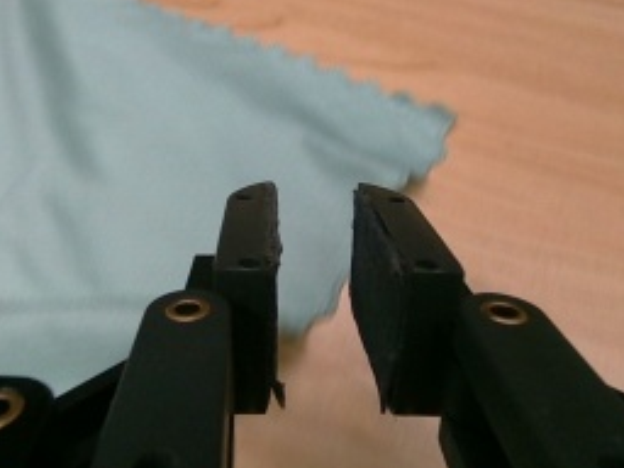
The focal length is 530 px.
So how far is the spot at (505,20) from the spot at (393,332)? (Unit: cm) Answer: 16.4 cm.
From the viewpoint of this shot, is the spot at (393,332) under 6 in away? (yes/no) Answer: Yes.
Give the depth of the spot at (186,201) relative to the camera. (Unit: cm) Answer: 16.6 cm.
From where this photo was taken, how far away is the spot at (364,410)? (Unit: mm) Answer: 130 mm.
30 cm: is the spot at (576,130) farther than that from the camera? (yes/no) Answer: No.
